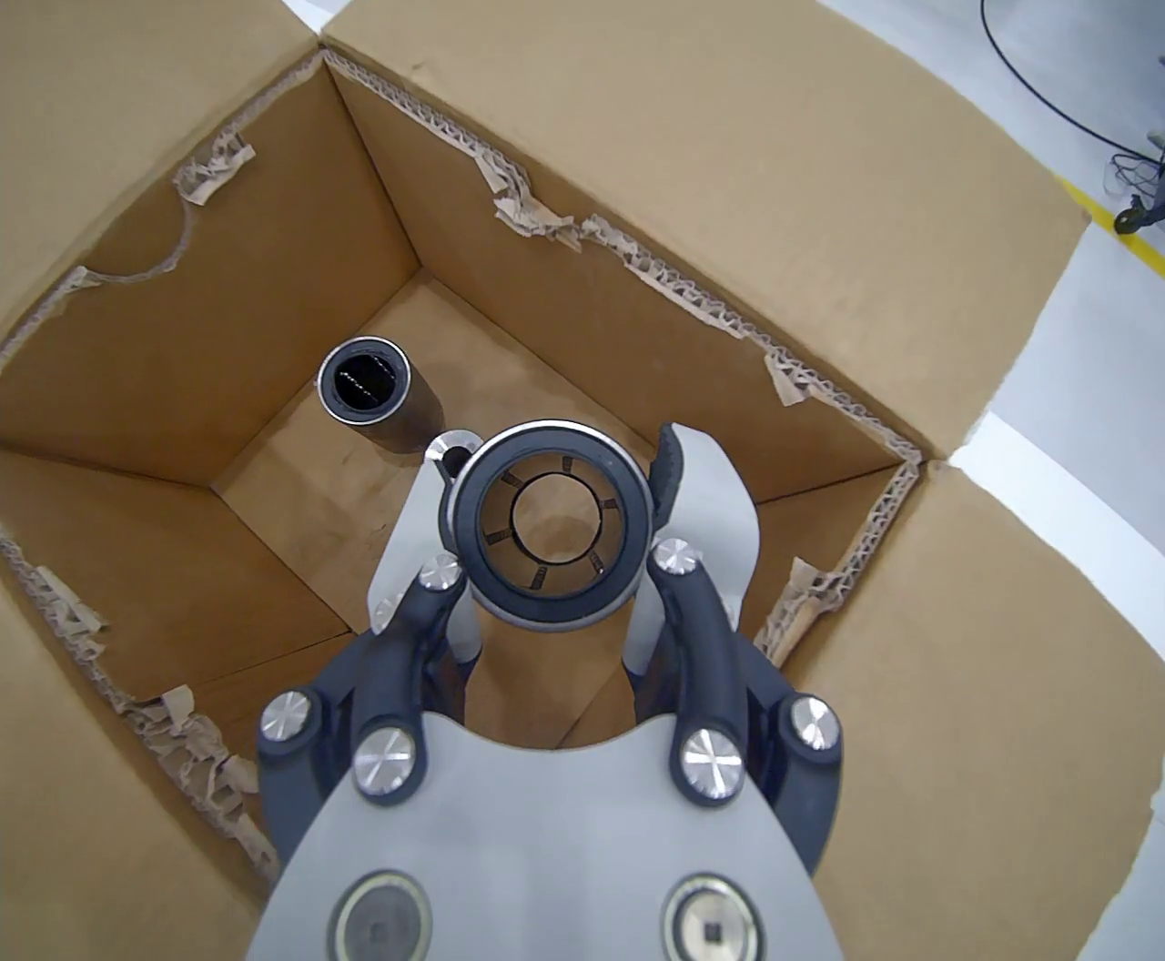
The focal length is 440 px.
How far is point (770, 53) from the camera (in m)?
0.15
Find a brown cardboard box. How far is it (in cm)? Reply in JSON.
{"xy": [734, 221], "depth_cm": 14.6}
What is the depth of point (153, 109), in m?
0.15
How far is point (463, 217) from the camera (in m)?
0.21
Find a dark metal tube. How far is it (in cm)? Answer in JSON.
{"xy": [366, 381], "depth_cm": 25.0}
